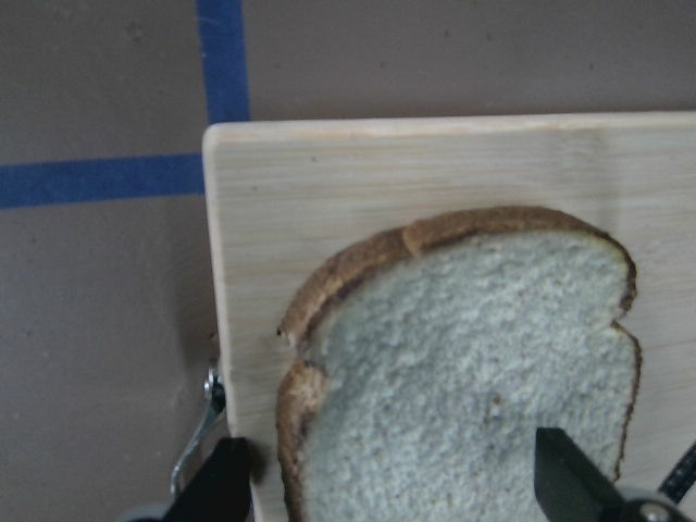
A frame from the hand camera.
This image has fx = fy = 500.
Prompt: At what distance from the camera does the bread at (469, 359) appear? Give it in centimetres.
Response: 13.0

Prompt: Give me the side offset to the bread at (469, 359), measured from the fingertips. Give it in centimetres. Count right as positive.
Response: +1.9

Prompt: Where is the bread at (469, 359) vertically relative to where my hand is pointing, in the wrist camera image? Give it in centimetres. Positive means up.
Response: +3.6

